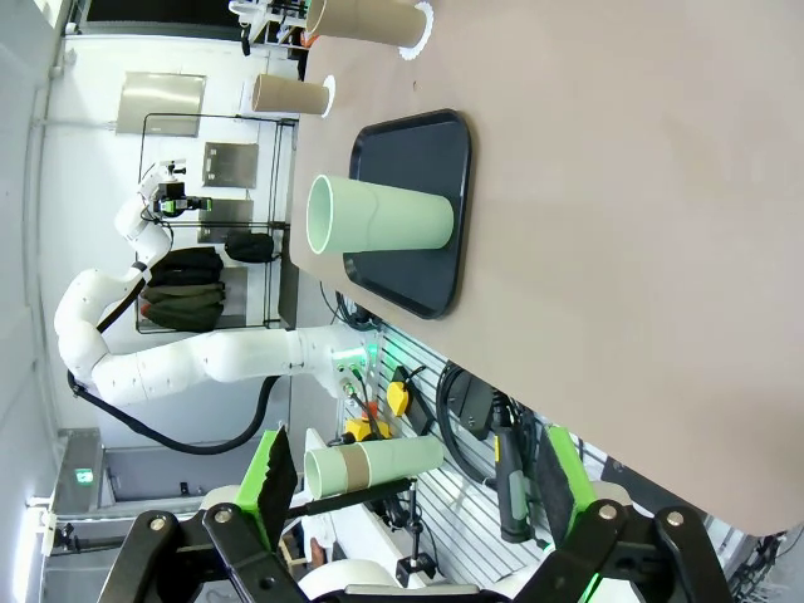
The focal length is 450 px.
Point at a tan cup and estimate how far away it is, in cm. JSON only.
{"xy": [280, 94], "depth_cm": 84.1}
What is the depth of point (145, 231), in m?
1.03
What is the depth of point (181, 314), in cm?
386.5
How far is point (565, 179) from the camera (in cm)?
38.3
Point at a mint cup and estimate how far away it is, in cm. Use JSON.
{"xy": [356, 216], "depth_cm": 46.0}
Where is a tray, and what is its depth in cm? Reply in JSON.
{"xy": [420, 153], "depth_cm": 59.2}
